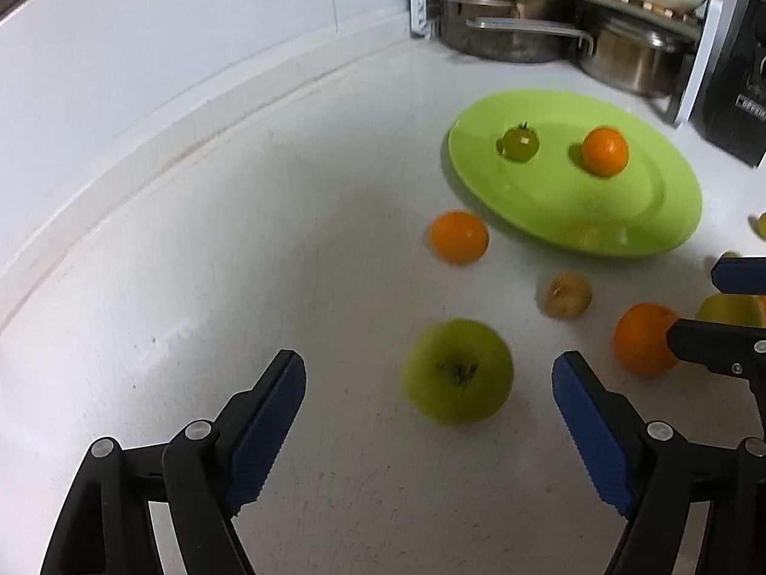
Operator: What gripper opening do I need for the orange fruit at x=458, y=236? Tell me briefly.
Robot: About 1.4 in across.
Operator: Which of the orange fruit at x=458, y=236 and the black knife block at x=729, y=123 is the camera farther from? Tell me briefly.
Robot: The black knife block, by depth.
